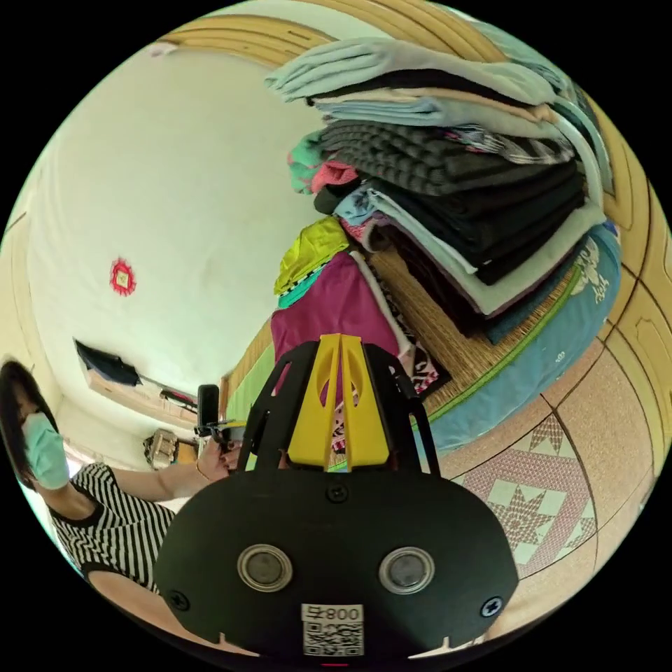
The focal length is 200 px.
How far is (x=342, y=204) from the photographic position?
1.515ft

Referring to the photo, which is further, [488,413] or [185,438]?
[185,438]

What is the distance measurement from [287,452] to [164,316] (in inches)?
51.03

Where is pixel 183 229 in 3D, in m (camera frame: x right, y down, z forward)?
(-0.670, -0.498, 0.629)

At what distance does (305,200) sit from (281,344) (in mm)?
676

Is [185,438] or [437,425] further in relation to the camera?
[185,438]

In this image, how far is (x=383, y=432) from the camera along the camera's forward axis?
2.63 inches

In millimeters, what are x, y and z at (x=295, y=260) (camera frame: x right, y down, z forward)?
(-132, -279, 630)

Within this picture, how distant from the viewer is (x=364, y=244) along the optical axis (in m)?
0.47

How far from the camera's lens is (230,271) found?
2.786 feet

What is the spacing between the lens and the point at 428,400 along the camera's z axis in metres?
0.26

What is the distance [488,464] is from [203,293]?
54.73 inches

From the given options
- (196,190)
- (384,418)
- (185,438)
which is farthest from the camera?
(185,438)

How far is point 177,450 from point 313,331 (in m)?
2.76

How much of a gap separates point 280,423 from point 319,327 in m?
0.31

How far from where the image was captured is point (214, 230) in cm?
68.9

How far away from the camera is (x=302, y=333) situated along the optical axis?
0.39 meters

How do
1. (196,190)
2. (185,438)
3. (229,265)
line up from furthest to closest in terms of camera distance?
(185,438) → (229,265) → (196,190)

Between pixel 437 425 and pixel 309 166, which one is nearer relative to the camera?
pixel 437 425

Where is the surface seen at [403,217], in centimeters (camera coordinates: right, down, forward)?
(11.6, -20.6, 27.6)

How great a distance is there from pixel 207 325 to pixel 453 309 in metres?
1.21

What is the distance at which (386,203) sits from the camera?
30.3cm

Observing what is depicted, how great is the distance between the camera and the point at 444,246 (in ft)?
0.60
